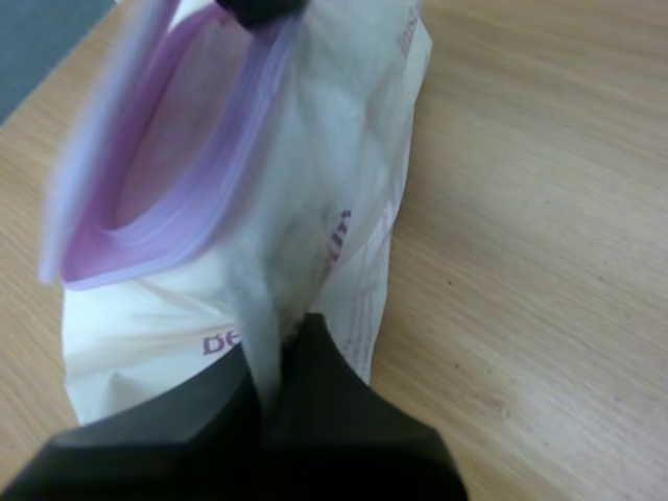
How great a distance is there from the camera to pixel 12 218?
0.233 meters

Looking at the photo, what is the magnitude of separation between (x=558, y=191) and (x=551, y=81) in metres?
0.056

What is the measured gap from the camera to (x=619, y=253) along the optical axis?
15.0 cm

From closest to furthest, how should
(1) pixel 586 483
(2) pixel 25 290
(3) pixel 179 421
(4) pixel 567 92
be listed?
(3) pixel 179 421
(1) pixel 586 483
(4) pixel 567 92
(2) pixel 25 290

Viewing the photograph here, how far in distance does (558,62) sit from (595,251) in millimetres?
93

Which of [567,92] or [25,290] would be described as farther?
[25,290]

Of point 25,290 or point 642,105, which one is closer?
point 642,105

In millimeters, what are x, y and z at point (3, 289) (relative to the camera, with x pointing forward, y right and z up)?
(216, -181, -22)

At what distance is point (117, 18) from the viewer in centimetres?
27.7

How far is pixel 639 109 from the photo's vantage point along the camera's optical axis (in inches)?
6.62

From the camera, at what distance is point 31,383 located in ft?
0.627

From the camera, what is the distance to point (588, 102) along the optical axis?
0.174 m

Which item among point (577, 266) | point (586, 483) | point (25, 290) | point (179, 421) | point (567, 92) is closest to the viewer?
point (179, 421)

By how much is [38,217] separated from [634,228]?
0.964ft

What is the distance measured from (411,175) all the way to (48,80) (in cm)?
25.7

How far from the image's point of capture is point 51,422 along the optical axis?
0.182 m

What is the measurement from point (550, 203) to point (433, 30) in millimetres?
112

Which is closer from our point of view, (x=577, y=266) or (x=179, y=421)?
(x=179, y=421)

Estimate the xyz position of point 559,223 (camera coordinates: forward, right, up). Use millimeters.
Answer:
(159, 86, 10)

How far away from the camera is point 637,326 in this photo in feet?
0.462

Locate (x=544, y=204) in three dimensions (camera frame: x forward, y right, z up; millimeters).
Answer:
(164, 82, 18)

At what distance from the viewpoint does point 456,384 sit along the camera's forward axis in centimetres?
14.8

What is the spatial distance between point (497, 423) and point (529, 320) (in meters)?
0.039
